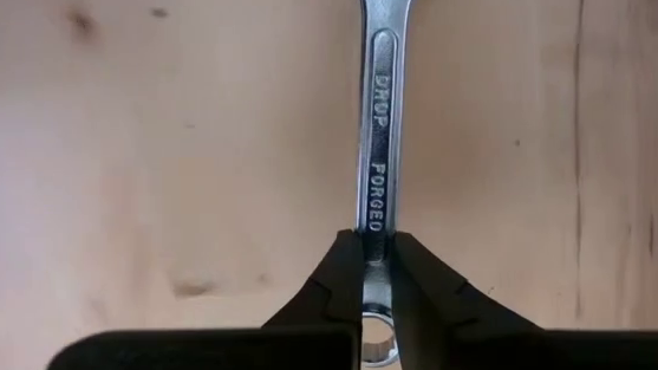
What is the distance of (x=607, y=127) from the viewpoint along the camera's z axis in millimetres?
104

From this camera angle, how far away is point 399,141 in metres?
0.103

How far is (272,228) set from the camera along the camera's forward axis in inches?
5.12

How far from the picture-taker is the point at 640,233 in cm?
11.3

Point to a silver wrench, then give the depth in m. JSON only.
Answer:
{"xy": [377, 145], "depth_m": 0.102}

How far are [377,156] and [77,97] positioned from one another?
0.314 ft

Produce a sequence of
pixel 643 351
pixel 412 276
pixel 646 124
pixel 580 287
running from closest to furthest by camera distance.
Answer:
pixel 643 351, pixel 412 276, pixel 646 124, pixel 580 287

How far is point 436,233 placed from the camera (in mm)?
122

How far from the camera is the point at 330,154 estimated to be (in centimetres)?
11.8

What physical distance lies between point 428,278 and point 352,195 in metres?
0.051

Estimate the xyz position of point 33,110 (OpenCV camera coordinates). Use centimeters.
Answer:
(-9.4, -2.4, 12.6)

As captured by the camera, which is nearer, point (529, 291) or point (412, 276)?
point (412, 276)

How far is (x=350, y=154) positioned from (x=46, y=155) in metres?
0.102

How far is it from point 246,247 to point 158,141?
0.045 metres

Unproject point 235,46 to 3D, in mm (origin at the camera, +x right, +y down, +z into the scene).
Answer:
(-26, -39, 110)

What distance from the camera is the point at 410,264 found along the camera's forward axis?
0.082 metres

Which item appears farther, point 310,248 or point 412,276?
point 310,248

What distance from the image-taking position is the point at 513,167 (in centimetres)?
11.2
